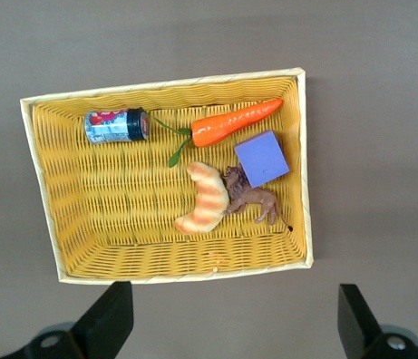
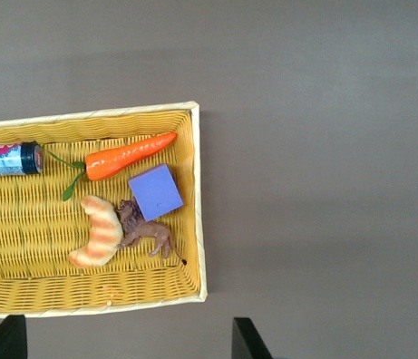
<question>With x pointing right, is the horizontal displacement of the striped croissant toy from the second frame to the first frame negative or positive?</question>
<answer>positive</answer>
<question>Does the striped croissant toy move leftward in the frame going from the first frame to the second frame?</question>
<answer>yes</answer>
